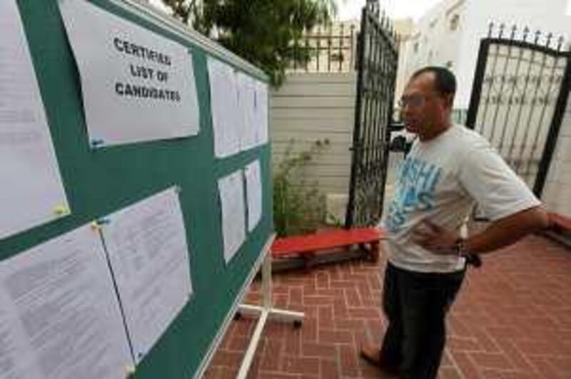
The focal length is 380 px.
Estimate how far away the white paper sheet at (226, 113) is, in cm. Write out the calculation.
Edge pixels: (219, 60), (227, 156)
Physical size ≈ 36.2 cm
Apparent size = √((227 - 219)² + (156 - 60)²) = 96 px
Distance from the camera = focal length × physical size / apparent size = 380 × 36.2 / 96 = 143.3 cm
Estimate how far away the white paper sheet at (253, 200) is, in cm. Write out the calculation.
Edge pixels: (251, 162), (255, 227)
Physical size ≈ 33.2 cm
Apparent size = √((255 - 251)² + (227 - 162)²) = 65 px
Distance from the camera = focal length × physical size / apparent size = 380 × 33.2 / 65 = 194.1 cm
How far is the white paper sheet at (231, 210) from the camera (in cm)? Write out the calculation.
Edge pixels: (228, 174), (234, 255)
Physical size ≈ 33.3 cm
Apparent size = √((234 - 228)² + (255 - 174)²) = 81 px
Distance from the camera = focal length × physical size / apparent size = 380 × 33.3 / 81 = 156.2 cm
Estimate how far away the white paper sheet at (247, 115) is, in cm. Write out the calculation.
Edge pixels: (245, 73), (248, 148)
Physical size ≈ 34.7 cm
Apparent size = √((248 - 245)² + (148 - 73)²) = 75 px
Distance from the camera = focal length × physical size / apparent size = 380 × 34.7 / 75 = 175.8 cm
